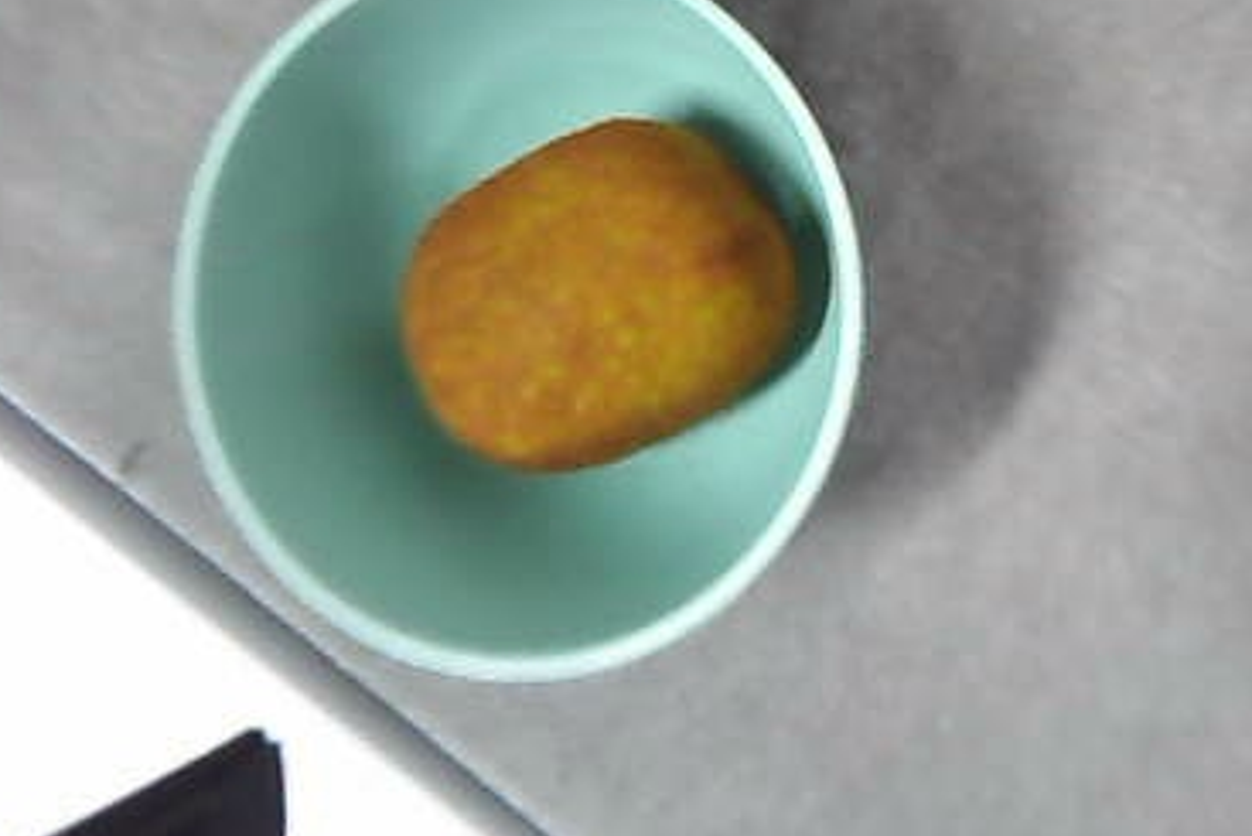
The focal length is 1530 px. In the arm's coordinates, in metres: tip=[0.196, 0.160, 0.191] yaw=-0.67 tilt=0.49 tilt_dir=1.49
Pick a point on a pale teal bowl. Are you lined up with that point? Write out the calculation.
Pale teal bowl: pixel (475, 49)
Where the gripper would land: (1107, 596)
Offset right in the picture ≈ -0.106 m
Offset up in the picture ≈ 0.096 m
Picture right, in the arm's axes = (cos(yaw), sin(yaw)) = (cos(-0.67), sin(-0.67)) = (0.784, -0.621)
Picture up, in the arm's axes = (-sin(yaw), cos(yaw)) = (0.621, 0.784)
Move = offset right × picture right + offset up × picture up = -0.106 × (0.784, -0.621) + 0.096 × (0.621, 0.784) = (-0.023, 0.141) m
Goal = tip + move = (0.196, 0.160) + (-0.023, 0.141) = (0.173, 0.301) m
Length of the move = √((-0.023)² + 0.141²) = 0.143 m
Lined up (within 0.02 m)? 0.143 ≥ 0.02, so no
